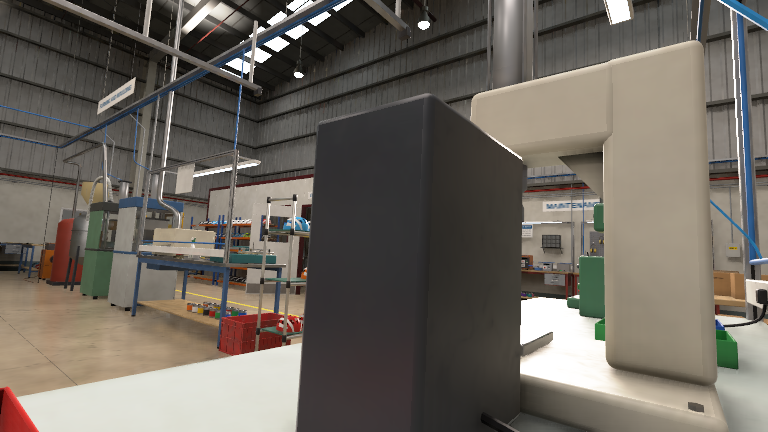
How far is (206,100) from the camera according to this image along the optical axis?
16.132 m

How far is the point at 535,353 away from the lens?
495 millimetres

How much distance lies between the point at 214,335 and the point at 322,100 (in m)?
12.296

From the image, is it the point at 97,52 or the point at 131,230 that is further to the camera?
the point at 97,52

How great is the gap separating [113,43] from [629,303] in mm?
17640

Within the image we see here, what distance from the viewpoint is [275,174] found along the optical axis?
54.660ft

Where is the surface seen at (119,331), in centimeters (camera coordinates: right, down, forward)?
(-302.2, 132.0, 428.2)

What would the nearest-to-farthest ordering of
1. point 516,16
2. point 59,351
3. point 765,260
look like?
point 516,16 < point 765,260 < point 59,351

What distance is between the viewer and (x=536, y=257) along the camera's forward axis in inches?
372.39

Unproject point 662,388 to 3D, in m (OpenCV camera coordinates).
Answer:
(0.279, 0.173, 0.376)

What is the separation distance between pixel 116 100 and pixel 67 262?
4.414 meters

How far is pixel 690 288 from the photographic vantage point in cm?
39.7

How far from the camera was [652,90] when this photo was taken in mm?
438

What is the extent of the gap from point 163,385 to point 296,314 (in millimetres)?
5910

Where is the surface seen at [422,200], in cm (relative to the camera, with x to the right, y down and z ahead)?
(2.6, -1.1, 25.4)

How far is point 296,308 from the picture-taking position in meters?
6.685

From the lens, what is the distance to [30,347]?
3.479 metres

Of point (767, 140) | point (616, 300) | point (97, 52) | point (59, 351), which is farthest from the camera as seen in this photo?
point (97, 52)

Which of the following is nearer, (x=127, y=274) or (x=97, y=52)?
(x=127, y=274)

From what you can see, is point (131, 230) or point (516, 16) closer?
point (516, 16)

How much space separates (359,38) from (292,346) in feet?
50.617

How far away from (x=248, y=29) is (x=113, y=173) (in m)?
7.094

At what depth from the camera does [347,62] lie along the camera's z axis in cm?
1464.3
